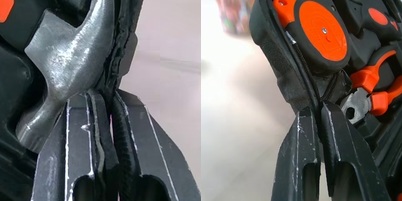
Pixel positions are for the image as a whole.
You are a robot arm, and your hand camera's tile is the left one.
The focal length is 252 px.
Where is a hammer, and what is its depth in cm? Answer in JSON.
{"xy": [71, 51], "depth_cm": 9.4}
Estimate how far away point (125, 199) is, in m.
0.063
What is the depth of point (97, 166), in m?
0.060
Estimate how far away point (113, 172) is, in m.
0.062
